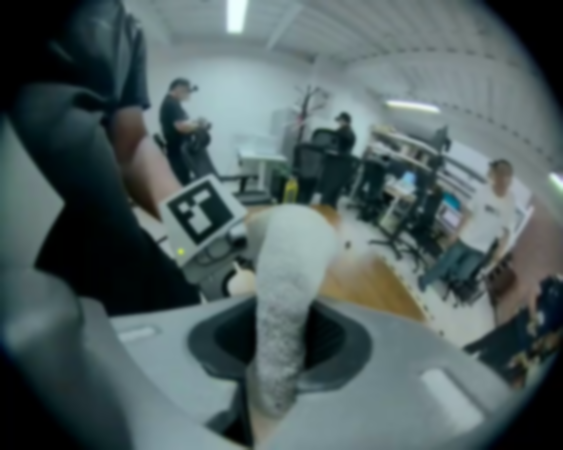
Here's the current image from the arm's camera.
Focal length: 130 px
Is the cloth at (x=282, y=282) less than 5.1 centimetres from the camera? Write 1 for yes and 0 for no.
0
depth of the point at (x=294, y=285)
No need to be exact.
8 centimetres
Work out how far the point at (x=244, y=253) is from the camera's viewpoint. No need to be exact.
16 centimetres
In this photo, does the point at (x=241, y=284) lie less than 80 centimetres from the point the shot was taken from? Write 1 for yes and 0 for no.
1
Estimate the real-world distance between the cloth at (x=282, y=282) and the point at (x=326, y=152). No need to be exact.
99 centimetres
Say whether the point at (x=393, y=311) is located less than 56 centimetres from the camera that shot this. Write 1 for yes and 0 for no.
1
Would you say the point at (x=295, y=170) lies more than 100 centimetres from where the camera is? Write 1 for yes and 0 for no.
0
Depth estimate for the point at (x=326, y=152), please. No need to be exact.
84 centimetres
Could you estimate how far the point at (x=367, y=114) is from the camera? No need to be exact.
233 centimetres
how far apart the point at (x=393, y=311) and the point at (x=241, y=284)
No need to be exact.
48 centimetres
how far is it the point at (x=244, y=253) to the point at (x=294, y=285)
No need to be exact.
10 centimetres
